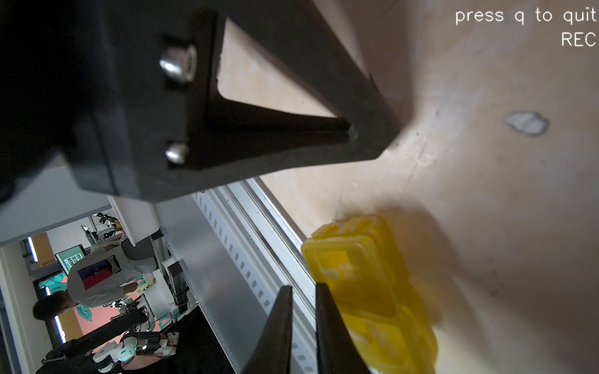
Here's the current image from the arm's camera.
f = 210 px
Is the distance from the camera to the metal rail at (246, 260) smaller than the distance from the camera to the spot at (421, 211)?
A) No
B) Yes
A) No
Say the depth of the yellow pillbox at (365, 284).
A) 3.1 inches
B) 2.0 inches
A) 3.1 inches
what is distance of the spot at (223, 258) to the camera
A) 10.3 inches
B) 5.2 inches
A) 10.3 inches
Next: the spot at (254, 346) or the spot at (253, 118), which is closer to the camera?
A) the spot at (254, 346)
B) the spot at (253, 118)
B) the spot at (253, 118)
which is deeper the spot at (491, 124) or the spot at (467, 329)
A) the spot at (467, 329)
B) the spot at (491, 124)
A) the spot at (467, 329)
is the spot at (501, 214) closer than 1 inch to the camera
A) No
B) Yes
A) No
